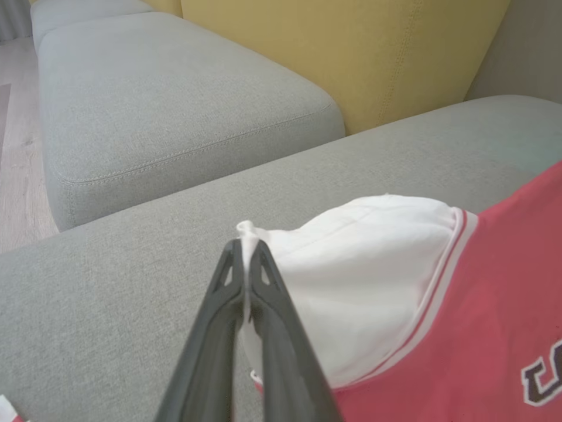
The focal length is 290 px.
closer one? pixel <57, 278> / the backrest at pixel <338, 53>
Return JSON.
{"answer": "pixel <57, 278>"}
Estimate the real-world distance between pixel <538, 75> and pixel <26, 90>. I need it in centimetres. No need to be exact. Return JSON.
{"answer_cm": 215}
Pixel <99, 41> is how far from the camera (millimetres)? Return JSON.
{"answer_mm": 759}
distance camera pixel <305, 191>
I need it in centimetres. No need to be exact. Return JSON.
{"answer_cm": 31}
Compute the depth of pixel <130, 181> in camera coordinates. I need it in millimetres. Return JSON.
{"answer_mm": 402}
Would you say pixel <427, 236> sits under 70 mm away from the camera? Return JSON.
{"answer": false}
